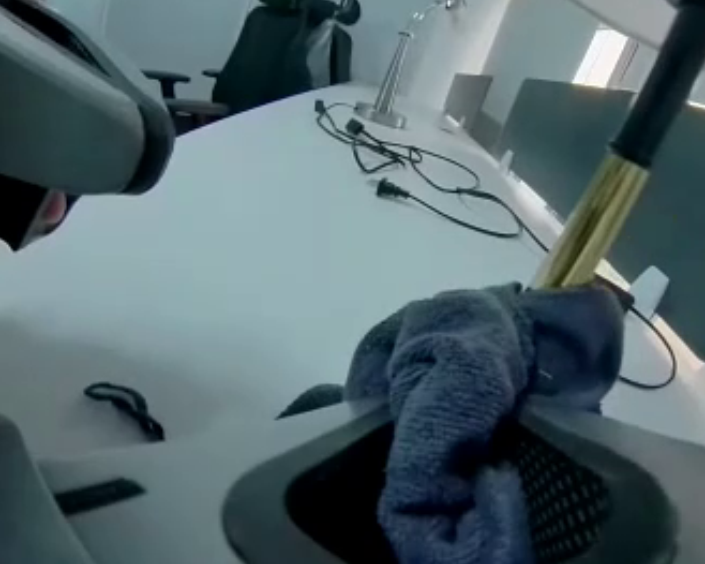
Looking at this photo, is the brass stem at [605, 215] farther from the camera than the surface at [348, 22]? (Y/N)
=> N
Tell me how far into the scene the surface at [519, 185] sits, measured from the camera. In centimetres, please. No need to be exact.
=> Along the camera's viewing axis, the surface at [519, 185] is 68 centimetres out.
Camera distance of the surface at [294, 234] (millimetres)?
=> Measured from the camera, the surface at [294, 234] is 284 millimetres away.
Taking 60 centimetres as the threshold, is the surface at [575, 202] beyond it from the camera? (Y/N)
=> N
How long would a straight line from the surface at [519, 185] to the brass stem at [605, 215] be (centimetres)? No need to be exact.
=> In the real scene, the surface at [519, 185] and the brass stem at [605, 215] are separated by 70 centimetres, point to point.
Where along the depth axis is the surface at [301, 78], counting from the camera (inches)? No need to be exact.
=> Relative to the camera, the surface at [301, 78] sits at a depth of 56 inches.
